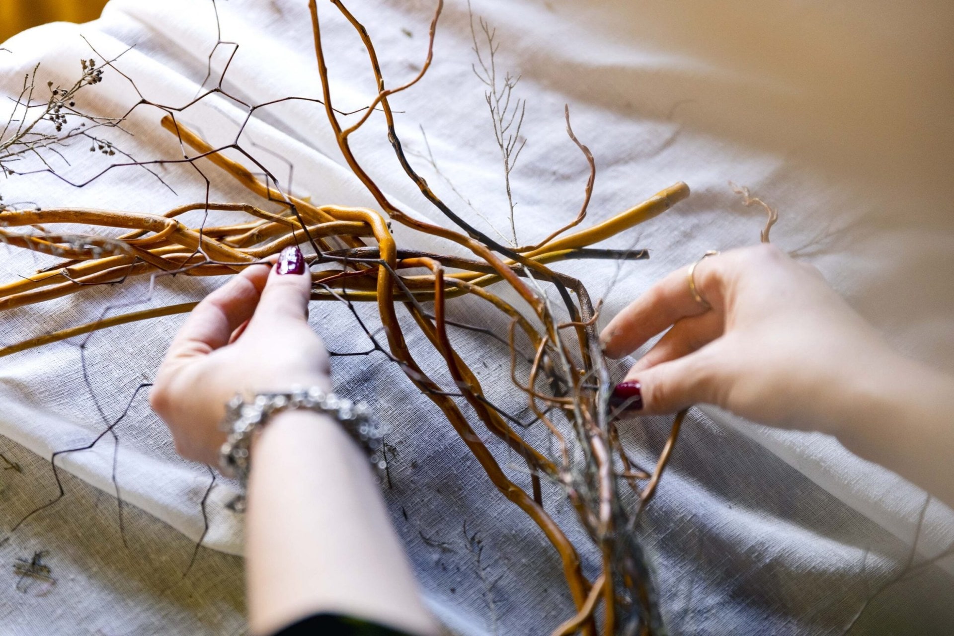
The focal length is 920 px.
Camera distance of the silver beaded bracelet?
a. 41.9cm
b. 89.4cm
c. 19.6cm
a. 41.9cm
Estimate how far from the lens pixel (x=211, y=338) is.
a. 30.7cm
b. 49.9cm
b. 49.9cm
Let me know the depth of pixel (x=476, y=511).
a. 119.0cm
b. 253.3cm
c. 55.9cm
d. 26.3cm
c. 55.9cm
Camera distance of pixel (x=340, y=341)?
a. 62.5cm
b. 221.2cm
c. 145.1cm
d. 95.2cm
a. 62.5cm
